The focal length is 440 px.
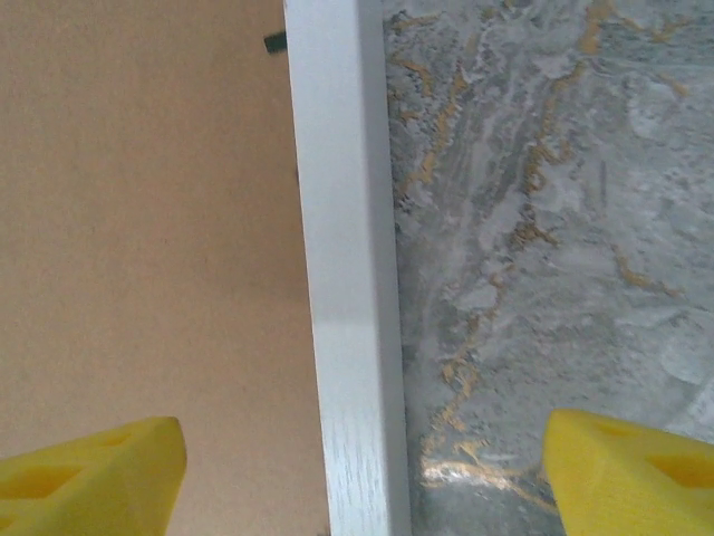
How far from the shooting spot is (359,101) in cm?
10.4

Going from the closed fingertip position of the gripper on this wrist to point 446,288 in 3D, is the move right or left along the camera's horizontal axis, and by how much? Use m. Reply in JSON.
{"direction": "right", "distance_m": 0.025}

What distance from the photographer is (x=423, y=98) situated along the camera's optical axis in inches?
4.75

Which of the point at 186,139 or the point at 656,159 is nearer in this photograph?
the point at 656,159

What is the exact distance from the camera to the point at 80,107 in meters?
0.157

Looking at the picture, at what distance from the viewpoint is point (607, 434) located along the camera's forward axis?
78 mm

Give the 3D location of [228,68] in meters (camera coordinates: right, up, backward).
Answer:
(-0.041, 0.063, -0.137)

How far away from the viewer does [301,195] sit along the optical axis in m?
0.111

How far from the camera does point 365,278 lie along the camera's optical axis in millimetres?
110

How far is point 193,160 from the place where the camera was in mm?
146

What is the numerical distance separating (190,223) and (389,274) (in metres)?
0.075

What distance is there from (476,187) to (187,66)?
0.330ft

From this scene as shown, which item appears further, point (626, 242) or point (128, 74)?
point (128, 74)

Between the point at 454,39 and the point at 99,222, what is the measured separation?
0.456 ft

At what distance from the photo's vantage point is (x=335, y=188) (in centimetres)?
10.8

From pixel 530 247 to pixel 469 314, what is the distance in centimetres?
2.6

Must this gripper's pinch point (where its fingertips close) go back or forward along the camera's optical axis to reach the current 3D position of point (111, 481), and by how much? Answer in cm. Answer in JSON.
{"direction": "back", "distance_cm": 2.5}

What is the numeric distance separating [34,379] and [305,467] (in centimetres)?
12.9

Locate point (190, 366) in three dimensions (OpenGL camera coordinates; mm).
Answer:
(-62, -36, -161)

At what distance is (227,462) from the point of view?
16.4 centimetres

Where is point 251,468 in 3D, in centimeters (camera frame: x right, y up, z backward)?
(-4.0, -7.4, -16.1)

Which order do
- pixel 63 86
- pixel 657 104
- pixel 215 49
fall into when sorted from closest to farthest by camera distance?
pixel 657 104 < pixel 215 49 < pixel 63 86

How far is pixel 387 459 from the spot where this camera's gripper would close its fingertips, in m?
0.036

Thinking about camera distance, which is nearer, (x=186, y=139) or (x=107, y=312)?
(x=186, y=139)

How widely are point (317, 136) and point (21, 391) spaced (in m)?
0.185

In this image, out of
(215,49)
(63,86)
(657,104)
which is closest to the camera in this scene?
(657,104)

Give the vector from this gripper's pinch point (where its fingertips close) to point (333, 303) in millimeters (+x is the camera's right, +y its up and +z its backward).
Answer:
(-8, 26, -21)
